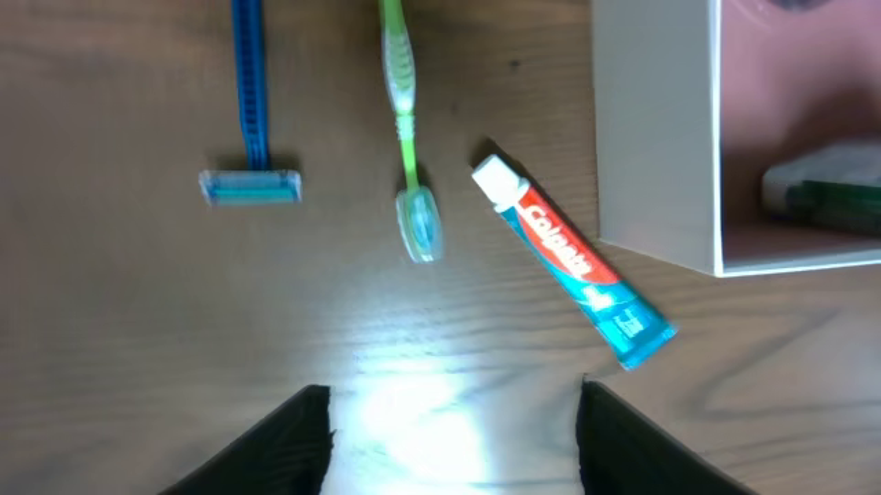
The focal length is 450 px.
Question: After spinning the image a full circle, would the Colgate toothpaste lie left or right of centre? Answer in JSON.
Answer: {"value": "right"}

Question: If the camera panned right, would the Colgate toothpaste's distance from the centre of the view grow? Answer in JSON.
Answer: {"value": "no"}

